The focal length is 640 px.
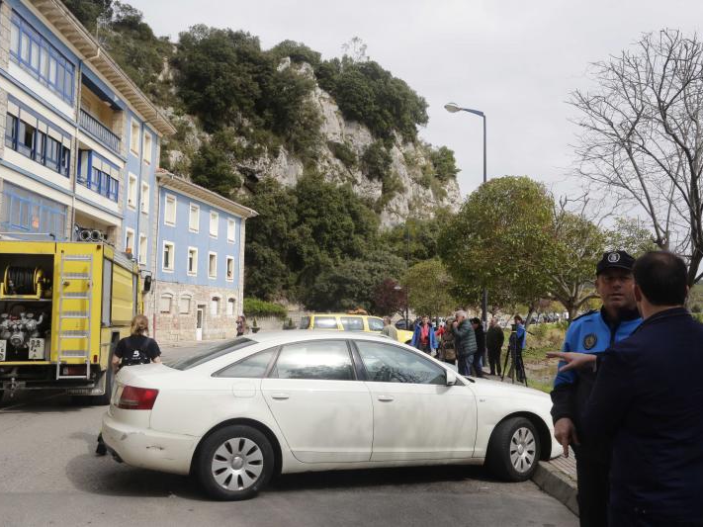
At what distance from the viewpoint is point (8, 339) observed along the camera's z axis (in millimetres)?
11097

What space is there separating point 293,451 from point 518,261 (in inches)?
666

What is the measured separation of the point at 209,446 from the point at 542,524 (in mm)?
2926

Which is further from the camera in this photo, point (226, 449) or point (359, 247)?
point (359, 247)

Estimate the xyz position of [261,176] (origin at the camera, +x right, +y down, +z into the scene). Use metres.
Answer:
(-9.79, -9.49, 70.52)

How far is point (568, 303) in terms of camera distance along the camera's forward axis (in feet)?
78.5

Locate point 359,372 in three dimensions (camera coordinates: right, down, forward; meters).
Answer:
(0.08, 1.07, 6.34)

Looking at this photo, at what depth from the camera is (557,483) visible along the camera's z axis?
6240 mm

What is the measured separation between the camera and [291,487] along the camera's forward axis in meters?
6.31

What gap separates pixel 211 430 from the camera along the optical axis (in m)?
5.76

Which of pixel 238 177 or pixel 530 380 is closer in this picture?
pixel 530 380

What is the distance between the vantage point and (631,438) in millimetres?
2504

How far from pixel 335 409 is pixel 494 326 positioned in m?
13.2

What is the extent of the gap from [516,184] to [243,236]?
88.9 ft

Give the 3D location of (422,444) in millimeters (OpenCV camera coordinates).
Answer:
(698, 1773, 6301)

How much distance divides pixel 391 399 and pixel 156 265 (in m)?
35.8

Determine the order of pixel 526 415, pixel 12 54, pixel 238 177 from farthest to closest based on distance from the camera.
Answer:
pixel 238 177
pixel 12 54
pixel 526 415

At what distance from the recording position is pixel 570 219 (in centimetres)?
2225

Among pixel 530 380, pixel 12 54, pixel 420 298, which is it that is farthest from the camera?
pixel 420 298

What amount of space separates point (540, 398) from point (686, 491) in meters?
4.68

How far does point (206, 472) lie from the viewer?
224 inches

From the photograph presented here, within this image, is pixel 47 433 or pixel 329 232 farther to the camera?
pixel 329 232

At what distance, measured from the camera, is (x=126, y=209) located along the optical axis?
116 ft
